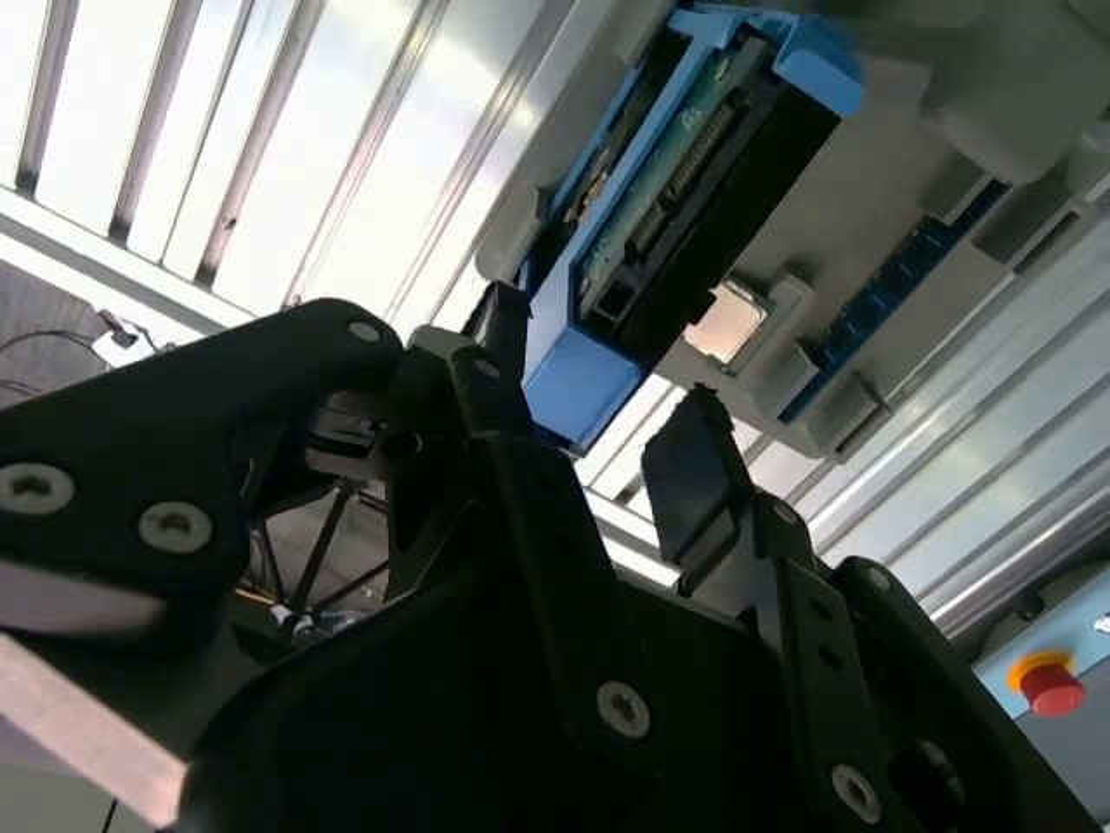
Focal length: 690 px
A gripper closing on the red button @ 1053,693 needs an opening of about 2.8 centimetres.
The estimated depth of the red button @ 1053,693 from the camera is 38.1 centimetres.
